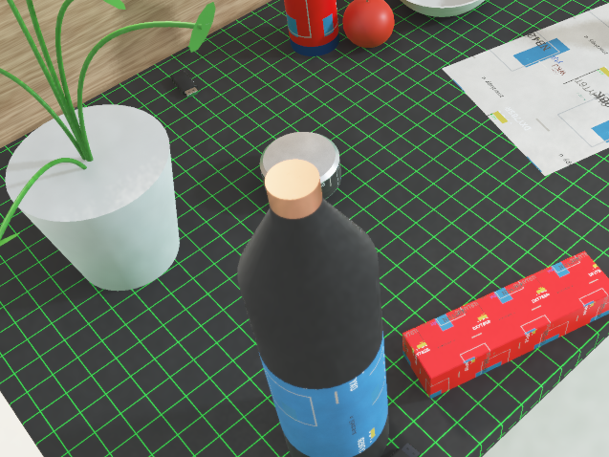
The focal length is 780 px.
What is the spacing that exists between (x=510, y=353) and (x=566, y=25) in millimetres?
501

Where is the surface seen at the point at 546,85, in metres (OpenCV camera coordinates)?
(0.285, -0.169, 0.911)

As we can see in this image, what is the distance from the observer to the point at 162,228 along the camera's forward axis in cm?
74.5

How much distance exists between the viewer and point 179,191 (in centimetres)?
86.5

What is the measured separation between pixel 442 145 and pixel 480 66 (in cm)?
14.5

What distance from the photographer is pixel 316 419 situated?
55.3 cm

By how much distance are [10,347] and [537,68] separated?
0.660 metres

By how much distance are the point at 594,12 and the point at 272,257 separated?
0.728 metres

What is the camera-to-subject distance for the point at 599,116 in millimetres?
869

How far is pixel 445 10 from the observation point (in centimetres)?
97.1

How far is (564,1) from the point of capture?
1.011 meters

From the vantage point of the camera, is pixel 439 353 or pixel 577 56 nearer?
pixel 439 353

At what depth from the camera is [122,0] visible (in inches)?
38.70

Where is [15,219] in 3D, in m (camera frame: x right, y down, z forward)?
(-0.310, -0.010, 0.865)

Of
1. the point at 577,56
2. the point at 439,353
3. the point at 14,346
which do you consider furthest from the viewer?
the point at 577,56

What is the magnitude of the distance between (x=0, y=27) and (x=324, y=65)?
0.374 m

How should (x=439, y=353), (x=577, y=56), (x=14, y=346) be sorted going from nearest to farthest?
(x=439, y=353) → (x=14, y=346) → (x=577, y=56)

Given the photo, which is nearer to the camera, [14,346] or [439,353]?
[439,353]

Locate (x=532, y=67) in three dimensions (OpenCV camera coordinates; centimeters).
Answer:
(27.5, -19.5, 93.4)

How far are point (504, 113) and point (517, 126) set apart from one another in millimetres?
26

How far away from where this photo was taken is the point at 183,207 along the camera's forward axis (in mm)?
849

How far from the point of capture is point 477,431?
2.129ft

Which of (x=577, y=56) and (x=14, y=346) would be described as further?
(x=577, y=56)
